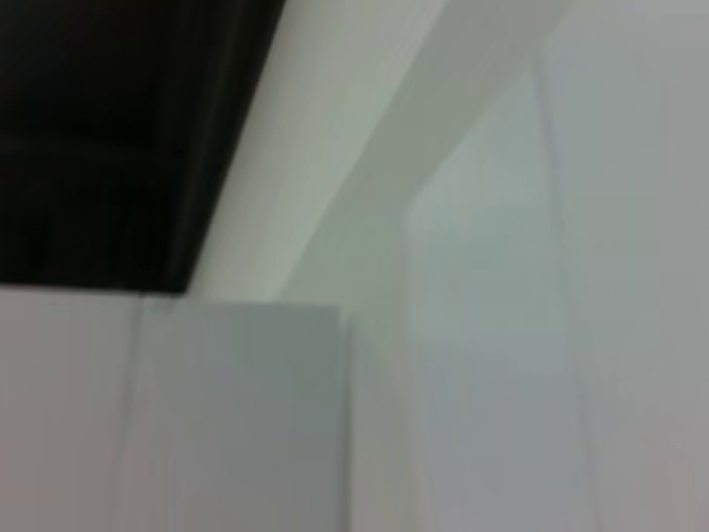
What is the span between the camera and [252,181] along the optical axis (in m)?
2.215

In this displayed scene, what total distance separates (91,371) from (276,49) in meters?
1.079

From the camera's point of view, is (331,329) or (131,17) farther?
(131,17)

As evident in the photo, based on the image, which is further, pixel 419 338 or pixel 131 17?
pixel 131 17

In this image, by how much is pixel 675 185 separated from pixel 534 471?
30.0 cm

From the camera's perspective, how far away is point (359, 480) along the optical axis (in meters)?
1.277

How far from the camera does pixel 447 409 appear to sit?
100.2 centimetres

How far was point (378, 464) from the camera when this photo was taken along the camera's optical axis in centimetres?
119.6

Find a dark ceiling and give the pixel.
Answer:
[66,57]

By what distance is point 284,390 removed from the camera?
53.85 inches

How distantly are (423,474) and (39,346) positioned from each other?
1.997 feet

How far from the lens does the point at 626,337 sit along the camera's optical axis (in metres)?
0.701

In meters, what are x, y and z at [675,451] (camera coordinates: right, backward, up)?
(0.228, -0.636, -0.131)

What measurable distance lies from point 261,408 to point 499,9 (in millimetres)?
678

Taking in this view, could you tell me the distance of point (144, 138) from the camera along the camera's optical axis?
3531 mm

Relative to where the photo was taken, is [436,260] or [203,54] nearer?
[436,260]

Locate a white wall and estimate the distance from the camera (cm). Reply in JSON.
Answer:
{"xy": [613, 338], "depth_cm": 71.9}

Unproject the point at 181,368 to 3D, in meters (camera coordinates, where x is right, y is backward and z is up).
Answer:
(-0.256, -1.348, -0.152)

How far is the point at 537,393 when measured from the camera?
82.2 cm
